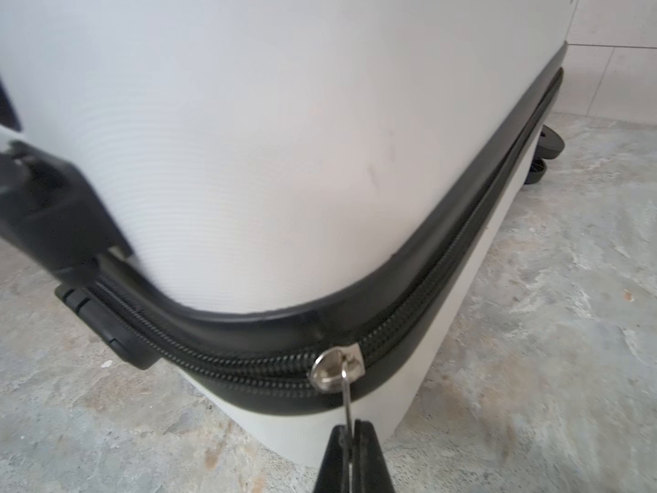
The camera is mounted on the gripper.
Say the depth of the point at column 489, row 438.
18.7 cm
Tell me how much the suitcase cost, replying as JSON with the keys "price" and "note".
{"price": null, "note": "The price can't be told from the photo."}
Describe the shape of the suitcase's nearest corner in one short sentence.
The suitcase's nearest corner is smoothly rounded.
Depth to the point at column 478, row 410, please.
19.9 cm
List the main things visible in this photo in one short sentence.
A white suitcase with black trim and a zipper, a metal zipper pull, a mottled grey floor, part of a pale tiled wall and a dark gripper tip are visible.
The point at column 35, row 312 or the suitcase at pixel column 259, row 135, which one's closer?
the suitcase at pixel column 259, row 135
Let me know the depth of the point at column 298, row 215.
6.6 cm
